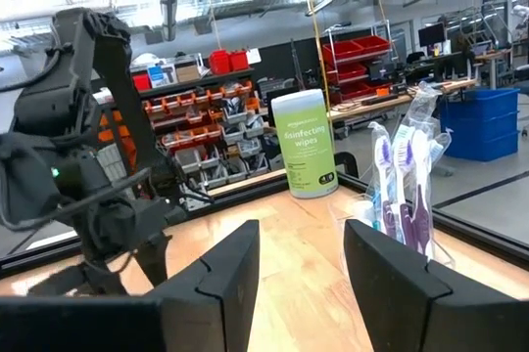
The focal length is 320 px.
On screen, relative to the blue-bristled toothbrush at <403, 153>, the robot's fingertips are lower.
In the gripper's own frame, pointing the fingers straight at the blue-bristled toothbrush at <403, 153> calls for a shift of 104 mm right and 21 mm down.
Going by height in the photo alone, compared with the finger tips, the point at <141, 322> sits lower.
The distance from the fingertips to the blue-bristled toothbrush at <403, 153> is 199 mm.
